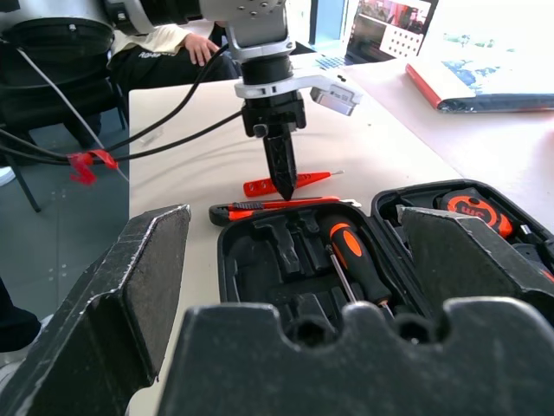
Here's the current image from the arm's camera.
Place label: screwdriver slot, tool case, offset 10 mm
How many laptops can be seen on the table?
There is one laptop.

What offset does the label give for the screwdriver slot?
The label gives an offset of 10 mm.

Point (221, 150) and point (330, 289): which of them is farther from the lens?
Point (221, 150).

I want to know how far point (440, 155) is from the camera.
~0.396 metres.

The person seen at (186, 39) or point (447, 99): which one is farther away from the camera?
The person seen at (186, 39).

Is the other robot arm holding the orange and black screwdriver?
No, it isn't.

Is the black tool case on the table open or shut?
Open.

